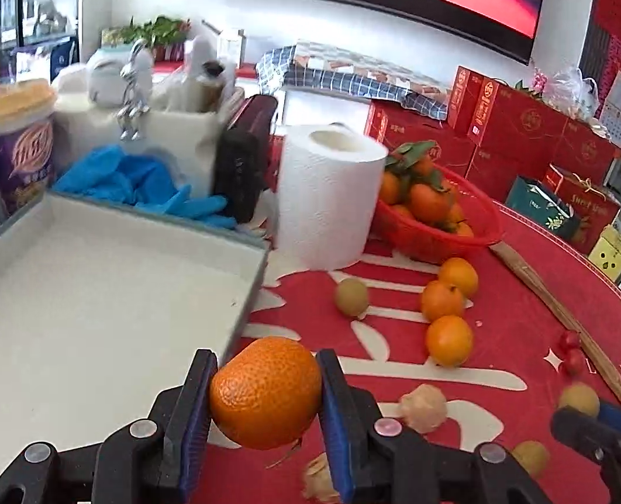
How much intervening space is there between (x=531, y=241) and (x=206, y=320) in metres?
0.440

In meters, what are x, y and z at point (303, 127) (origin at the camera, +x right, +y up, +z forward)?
(-0.004, 0.100, 0.279)

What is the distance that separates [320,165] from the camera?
0.243m

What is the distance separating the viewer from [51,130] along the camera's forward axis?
236 mm

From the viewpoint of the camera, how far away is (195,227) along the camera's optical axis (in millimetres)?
245

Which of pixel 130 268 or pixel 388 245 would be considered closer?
pixel 130 268

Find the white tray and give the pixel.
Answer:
(38, 327)

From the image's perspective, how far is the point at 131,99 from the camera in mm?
245

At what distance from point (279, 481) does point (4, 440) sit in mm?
155

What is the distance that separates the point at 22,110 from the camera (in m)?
0.193

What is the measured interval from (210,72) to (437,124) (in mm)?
1423

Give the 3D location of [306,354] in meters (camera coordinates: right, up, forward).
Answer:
(-0.001, -0.031, 0.107)

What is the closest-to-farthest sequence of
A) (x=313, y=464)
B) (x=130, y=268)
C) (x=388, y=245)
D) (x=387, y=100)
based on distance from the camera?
(x=313, y=464), (x=130, y=268), (x=388, y=245), (x=387, y=100)

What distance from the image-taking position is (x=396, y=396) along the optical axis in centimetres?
21.3

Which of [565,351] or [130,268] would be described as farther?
[565,351]

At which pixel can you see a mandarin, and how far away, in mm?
[266,392], 91 mm

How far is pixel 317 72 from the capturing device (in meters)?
1.416

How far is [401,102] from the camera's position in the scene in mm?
1485

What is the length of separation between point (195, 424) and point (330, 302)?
19.5 centimetres
